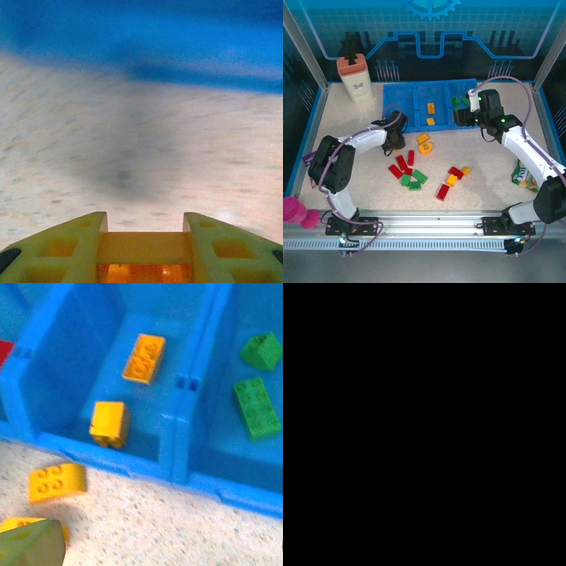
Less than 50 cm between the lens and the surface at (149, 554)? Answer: Yes.
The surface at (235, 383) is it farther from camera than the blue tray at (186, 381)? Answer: Yes.
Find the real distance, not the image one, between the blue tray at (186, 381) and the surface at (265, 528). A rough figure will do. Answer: Approx. 16 cm.
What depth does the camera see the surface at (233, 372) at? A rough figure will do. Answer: Approx. 35 cm.
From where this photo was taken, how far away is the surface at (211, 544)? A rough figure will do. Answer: Approx. 28 cm.
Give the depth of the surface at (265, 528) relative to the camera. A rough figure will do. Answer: Approx. 28 cm.
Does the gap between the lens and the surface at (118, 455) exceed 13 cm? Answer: Yes.
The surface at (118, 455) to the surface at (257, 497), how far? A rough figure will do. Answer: Approx. 13 cm.
